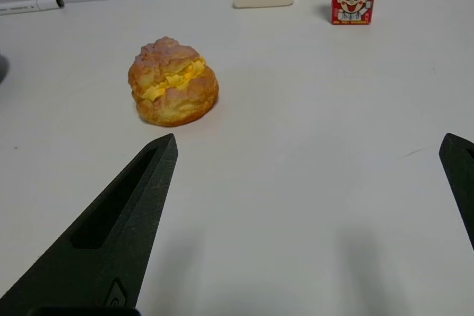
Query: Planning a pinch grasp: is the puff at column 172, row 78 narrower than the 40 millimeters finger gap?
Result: No
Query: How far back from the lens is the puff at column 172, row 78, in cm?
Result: 28.2 centimeters
